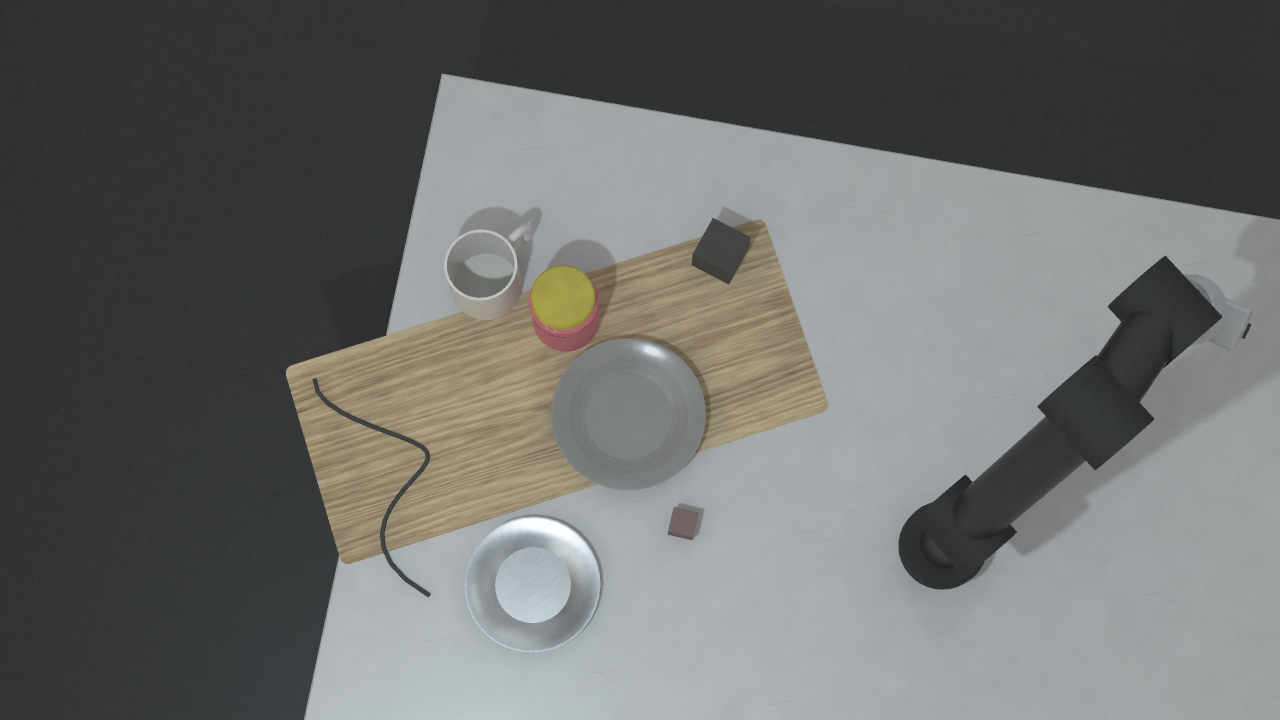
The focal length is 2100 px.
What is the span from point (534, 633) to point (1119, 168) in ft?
4.152

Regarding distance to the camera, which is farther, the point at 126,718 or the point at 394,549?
the point at 126,718

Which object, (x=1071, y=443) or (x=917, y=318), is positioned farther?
(x=917, y=318)

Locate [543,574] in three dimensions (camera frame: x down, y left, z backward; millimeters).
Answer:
(238, 107, -2332)

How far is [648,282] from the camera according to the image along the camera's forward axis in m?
2.405

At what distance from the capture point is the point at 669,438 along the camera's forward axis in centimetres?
236.1

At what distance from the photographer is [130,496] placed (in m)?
2.978

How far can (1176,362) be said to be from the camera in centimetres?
238.7

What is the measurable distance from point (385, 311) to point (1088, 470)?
111.9 centimetres

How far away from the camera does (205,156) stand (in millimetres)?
3084

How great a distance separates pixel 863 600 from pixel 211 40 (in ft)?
4.594

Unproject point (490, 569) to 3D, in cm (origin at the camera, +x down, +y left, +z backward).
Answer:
(23.2, 16.6, -232.9)

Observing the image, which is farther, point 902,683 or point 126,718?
point 126,718

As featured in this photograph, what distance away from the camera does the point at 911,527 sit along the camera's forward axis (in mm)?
2312

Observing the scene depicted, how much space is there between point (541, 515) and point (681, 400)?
20.3 cm

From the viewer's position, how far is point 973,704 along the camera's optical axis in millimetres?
2306

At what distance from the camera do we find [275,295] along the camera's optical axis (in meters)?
3.040
